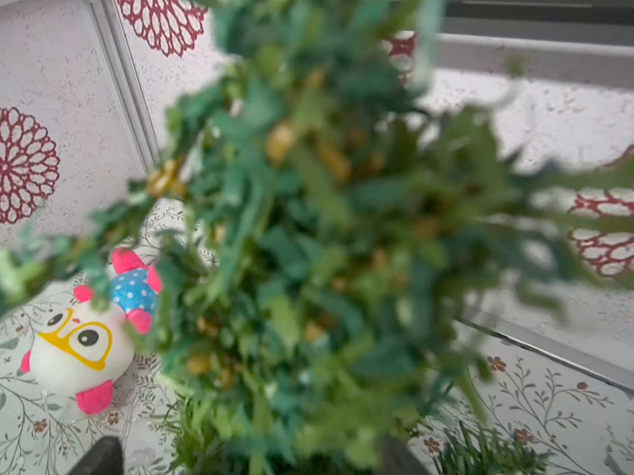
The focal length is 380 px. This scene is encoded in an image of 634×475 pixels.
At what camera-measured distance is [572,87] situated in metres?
0.375

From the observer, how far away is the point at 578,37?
26.3cm

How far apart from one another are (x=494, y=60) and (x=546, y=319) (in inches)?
12.07

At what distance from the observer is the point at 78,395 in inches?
14.95

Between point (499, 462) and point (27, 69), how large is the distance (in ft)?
2.229

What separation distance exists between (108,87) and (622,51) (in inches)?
26.37

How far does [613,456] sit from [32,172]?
31.74 inches

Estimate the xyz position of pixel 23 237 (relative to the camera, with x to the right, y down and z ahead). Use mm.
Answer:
(-493, 0, 551)

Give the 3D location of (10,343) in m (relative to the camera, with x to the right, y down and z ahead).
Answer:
(-0.445, 0.145, 0.471)

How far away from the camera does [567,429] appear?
428mm

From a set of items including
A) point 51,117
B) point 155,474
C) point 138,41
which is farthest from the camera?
point 138,41

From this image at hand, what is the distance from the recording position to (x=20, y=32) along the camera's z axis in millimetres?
469

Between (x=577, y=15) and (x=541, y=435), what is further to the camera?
(x=541, y=435)

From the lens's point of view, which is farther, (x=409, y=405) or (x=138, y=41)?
(x=138, y=41)

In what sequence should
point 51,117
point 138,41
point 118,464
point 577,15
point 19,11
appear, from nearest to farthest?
1. point 118,464
2. point 577,15
3. point 19,11
4. point 51,117
5. point 138,41

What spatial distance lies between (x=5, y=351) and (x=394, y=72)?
625 millimetres

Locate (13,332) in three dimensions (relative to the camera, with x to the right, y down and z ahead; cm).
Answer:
(-45.1, 13.2, 48.3)

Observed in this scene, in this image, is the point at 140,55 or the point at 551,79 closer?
the point at 551,79

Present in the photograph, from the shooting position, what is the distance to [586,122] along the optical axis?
38.7cm

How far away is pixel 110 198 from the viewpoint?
2.248 feet

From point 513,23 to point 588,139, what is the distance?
0.176m

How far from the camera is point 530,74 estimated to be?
38.4 cm

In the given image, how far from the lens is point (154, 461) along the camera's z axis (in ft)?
1.243
